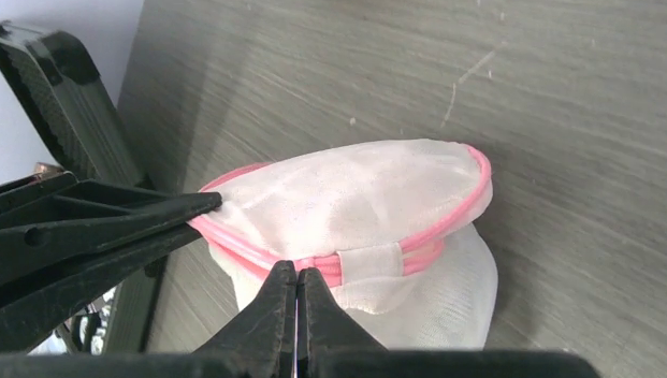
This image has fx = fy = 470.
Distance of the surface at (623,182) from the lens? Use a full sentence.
The depth of the surface at (623,182) is 243 mm.
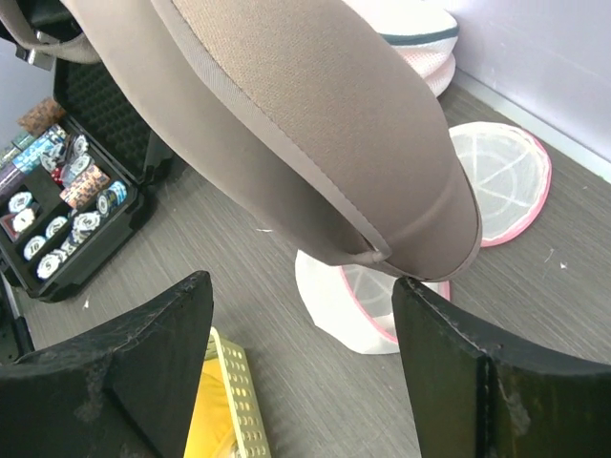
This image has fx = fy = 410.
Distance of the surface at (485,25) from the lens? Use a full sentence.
The depth of the surface at (485,25) is 493 mm.
